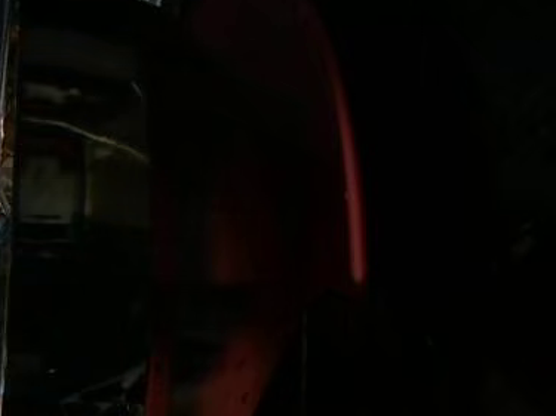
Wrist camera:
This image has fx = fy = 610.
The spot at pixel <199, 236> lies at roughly 100mm from the camera.
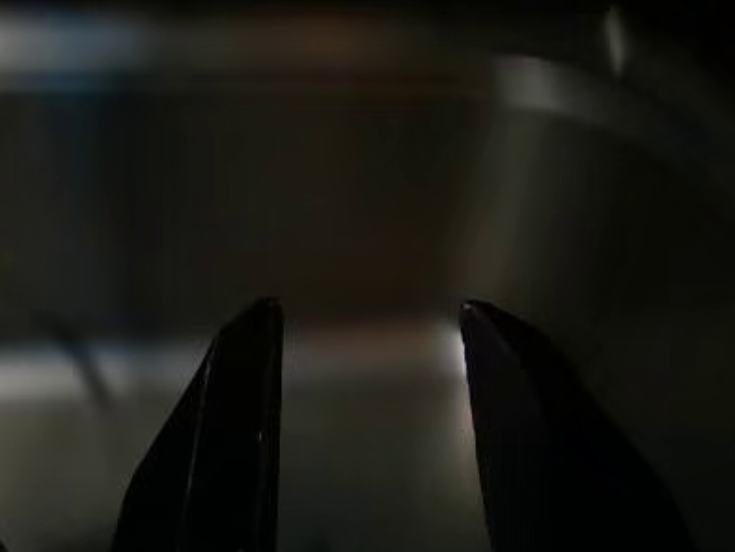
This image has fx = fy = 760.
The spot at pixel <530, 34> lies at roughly 358mm from the camera.
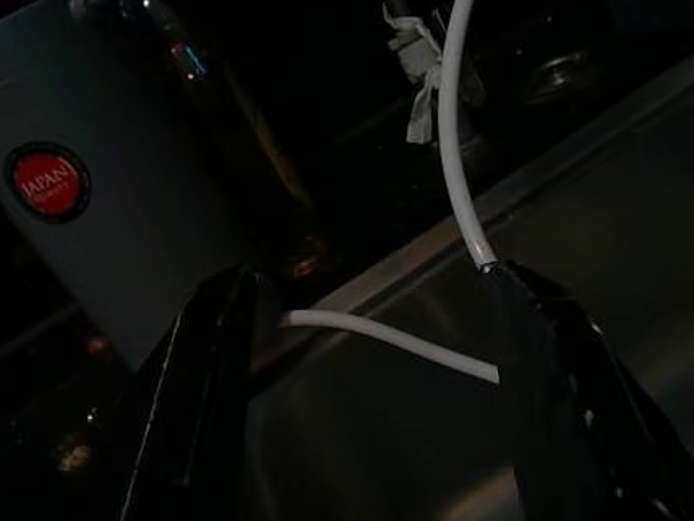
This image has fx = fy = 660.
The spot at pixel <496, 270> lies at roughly 105mm from the camera.
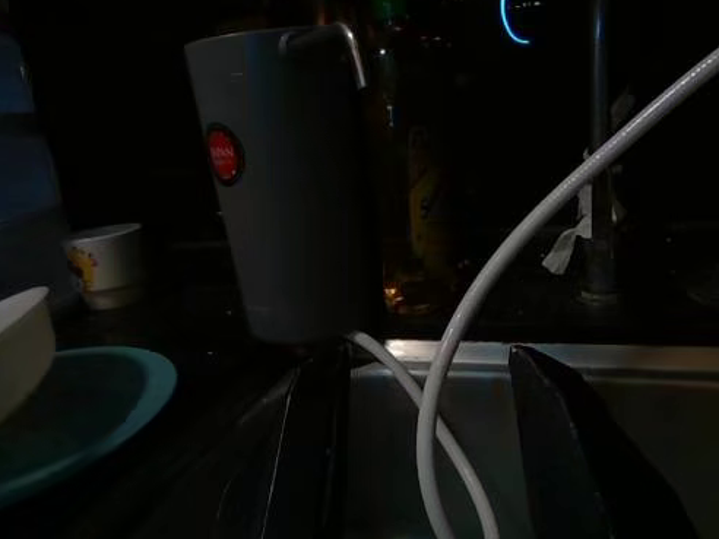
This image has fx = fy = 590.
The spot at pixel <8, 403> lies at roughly 313mm from the camera.
